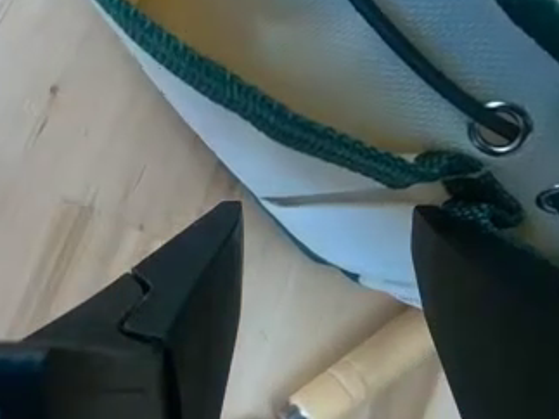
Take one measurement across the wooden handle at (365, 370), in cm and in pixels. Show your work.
Physical span ≈ 1.6 cm
Edge pixels: (352, 352), (380, 390)
Span in the image = √((380 - 352)² + (390 - 352)²) = 47 px
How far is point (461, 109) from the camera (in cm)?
8.5
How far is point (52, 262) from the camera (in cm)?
16.8
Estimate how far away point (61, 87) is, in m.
0.174
